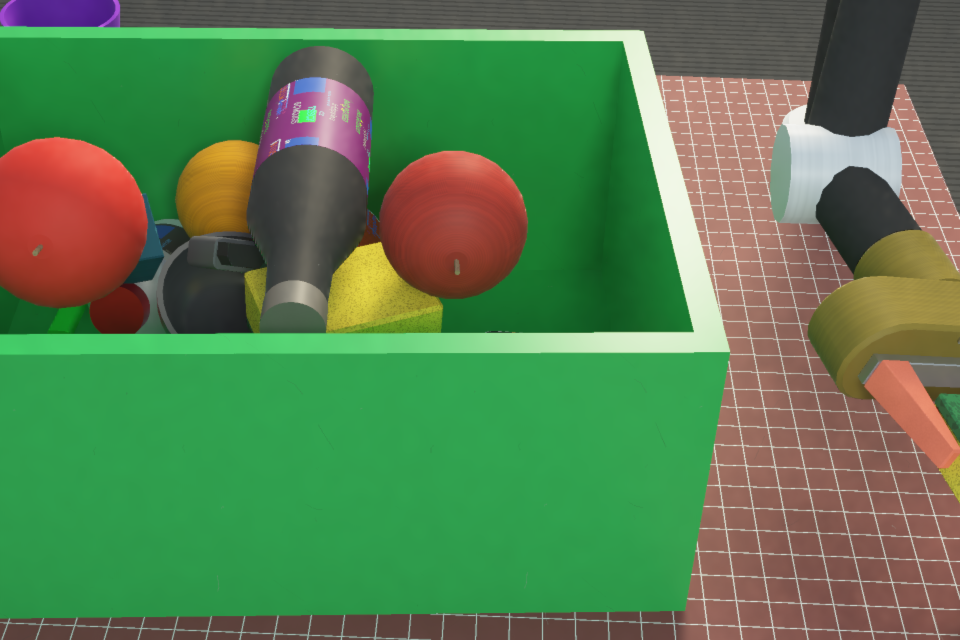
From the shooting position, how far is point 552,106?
33.87 inches

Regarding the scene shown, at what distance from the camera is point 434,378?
24.19 inches

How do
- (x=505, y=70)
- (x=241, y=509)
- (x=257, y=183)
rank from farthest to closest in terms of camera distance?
(x=505, y=70) > (x=257, y=183) > (x=241, y=509)

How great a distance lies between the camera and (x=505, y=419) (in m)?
0.63

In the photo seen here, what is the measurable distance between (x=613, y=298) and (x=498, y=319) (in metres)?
0.07

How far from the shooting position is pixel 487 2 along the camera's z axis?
3.18 metres

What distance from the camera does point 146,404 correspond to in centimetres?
61.8

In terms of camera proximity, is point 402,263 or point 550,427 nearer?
point 550,427

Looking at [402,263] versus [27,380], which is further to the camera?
[402,263]

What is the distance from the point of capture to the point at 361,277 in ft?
2.39

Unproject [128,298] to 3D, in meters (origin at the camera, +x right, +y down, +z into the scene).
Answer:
(-0.191, -0.012, 0.771)

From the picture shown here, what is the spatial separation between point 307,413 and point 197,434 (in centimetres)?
5.1

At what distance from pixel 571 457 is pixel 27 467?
9.68 inches

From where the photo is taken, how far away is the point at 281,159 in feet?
2.32

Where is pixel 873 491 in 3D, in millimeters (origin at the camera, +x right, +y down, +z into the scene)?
(218, 95, 787)

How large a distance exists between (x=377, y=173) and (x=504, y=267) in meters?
0.21

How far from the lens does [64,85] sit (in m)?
0.84

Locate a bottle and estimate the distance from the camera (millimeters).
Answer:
(310, 183), 690 millimeters
